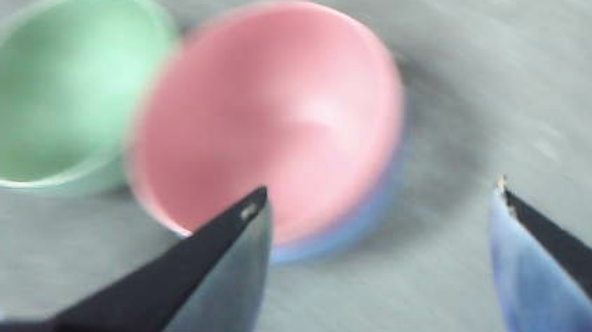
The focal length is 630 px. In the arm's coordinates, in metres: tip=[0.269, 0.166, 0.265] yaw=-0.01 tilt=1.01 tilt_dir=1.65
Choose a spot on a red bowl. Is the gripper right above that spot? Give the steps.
Red bowl: at (281, 97)
Going straight down, the gripper lands: below the picture
Gap right in the picture ≈ -0.097 m
Gap up in the picture ≈ 0.192 m
Picture right, in the arm's axes = (cos(yaw), sin(yaw)) = (cos(-0.01), sin(-0.01)) = (1.000, -0.010)
Picture up, in the arm's axes = (-sin(yaw), cos(yaw)) = (0.010, 1.000)
Move = gap right × picture right + gap up × picture up = -0.097 × (1.000, -0.010) + 0.192 × (0.010, 1.000) = (-0.095, 0.193) m
Target = tip + move = (0.269, 0.166) + (-0.095, 0.193) = (0.174, 0.359) m
Distance to move = √((-0.095)² + 0.193²) = 0.215 m
Lined up (within 0.02 m)? 0.215 ≥ 0.02, so no
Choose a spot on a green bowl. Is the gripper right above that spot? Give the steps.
Green bowl: at (79, 58)
Going straight down, the gripper lands: below the picture
Gap right in the picture ≈ -0.260 m
Gap up in the picture ≈ 0.248 m
Picture right, in the arm's axes = (cos(yaw), sin(yaw)) = (cos(-0.01), sin(-0.01)) = (1.000, -0.010)
Picture up, in the arm's axes = (-sin(yaw), cos(yaw)) = (0.010, 1.000)
Move = gap right × picture right + gap up × picture up = -0.260 × (1.000, -0.010) + 0.248 × (0.010, 1.000) = (-0.258, 0.251) m
Target = tip + move = (0.269, 0.166) + (-0.258, 0.251) = (0.011, 0.417) m
Distance to move = √((-0.258)² + 0.251²) = 0.360 m
Lined up (within 0.02 m)? 0.360 ≥ 0.02, so no
